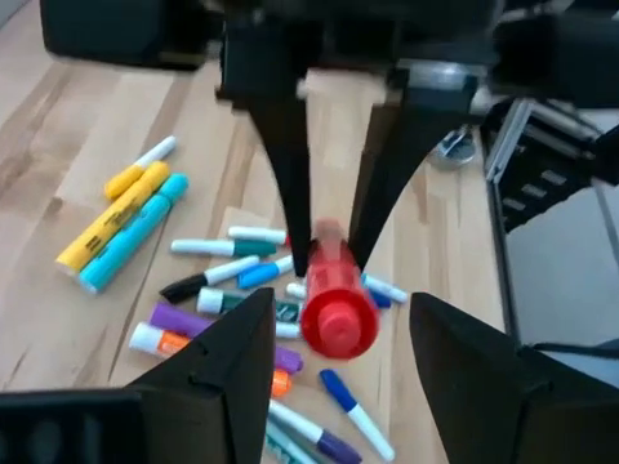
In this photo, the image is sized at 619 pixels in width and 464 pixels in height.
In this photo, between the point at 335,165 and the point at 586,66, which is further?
the point at 335,165

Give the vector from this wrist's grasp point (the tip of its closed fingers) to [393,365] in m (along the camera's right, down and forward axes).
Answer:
(0.065, 0.099, 0.262)

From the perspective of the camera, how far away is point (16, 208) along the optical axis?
0.311 meters

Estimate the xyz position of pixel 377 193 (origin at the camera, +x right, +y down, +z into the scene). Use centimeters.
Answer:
(2.5, -1.4, 15.2)

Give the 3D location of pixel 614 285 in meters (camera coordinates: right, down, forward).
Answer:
(1.463, 0.256, 1.975)

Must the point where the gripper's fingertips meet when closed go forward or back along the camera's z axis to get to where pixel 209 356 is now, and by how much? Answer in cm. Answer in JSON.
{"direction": "back", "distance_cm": 4.0}

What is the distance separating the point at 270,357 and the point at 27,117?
1.188ft

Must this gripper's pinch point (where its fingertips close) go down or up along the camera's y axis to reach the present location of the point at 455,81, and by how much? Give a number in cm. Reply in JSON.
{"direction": "up", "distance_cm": 7.0}

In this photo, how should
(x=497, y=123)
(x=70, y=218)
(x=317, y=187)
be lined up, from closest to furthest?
(x=70, y=218) → (x=317, y=187) → (x=497, y=123)

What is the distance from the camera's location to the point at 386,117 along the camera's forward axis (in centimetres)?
14.7

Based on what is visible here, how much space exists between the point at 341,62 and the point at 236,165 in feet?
0.924

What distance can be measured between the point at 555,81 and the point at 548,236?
2.114m

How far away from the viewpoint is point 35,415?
3.6 cm

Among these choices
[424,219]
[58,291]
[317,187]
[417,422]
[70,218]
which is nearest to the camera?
[58,291]

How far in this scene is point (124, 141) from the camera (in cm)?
37.3

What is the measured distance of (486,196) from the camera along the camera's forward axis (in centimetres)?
54.1

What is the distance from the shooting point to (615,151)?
64.5 centimetres

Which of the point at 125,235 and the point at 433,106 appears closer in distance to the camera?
the point at 433,106

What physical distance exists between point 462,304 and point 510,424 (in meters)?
0.398

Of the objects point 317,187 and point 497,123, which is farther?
point 497,123

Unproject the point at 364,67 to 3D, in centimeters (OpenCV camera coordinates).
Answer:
(1.8, -5.5, 14.0)

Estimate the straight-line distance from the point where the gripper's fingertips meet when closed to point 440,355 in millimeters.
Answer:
28

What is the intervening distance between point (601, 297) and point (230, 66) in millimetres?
2263

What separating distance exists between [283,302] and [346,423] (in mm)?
108

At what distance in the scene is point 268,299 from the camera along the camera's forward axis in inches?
3.94

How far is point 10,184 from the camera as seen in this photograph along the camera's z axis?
1.042ft

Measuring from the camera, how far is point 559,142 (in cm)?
64.4
